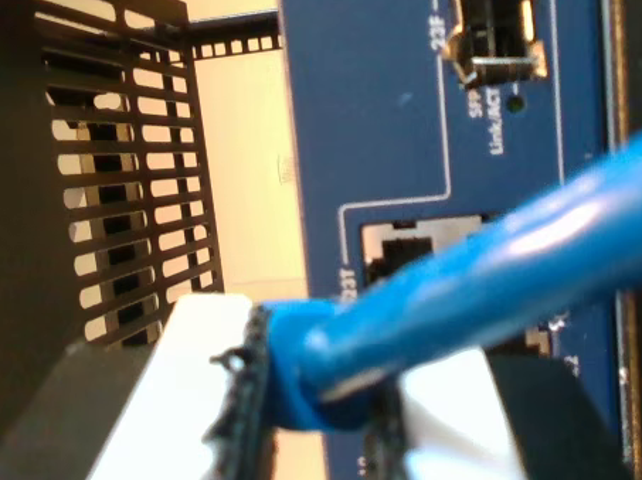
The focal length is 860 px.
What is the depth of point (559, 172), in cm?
11.9
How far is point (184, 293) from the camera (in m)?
0.48
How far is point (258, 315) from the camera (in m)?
0.10
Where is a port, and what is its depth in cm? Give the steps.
Position in the image: (493, 48)
Edges: (449, 35), (536, 35)
Apparent size = 536 − 449 = 87 px
Physical size ≈ 1.2 cm
Depth = focal length × physical size ÷ apparent size = 860 × 1.2 ÷ 87 = 11.9 cm
